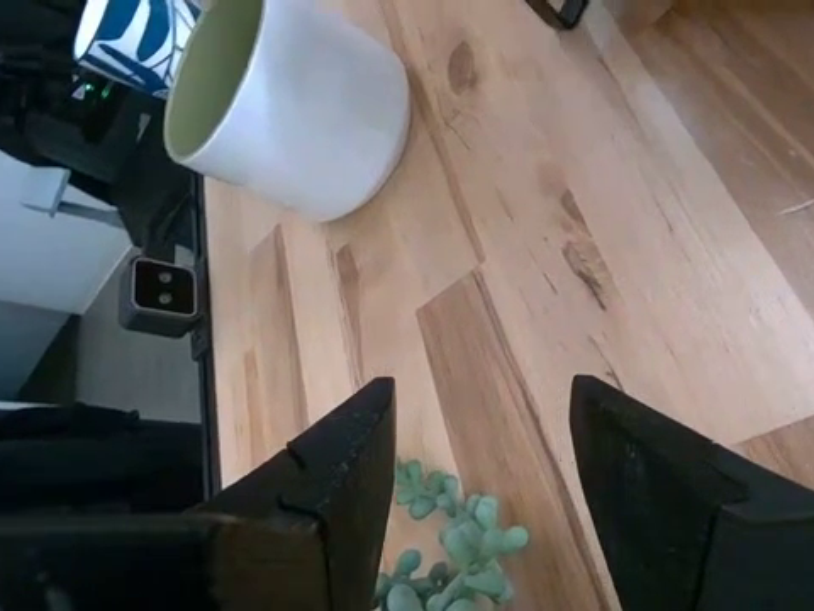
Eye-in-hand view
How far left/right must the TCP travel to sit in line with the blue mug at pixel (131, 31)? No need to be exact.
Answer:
22 cm to the left
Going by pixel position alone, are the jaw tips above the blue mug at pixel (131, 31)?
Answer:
no
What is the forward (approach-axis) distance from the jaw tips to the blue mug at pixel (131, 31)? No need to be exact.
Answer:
32 cm
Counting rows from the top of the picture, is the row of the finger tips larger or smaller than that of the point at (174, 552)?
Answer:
smaller
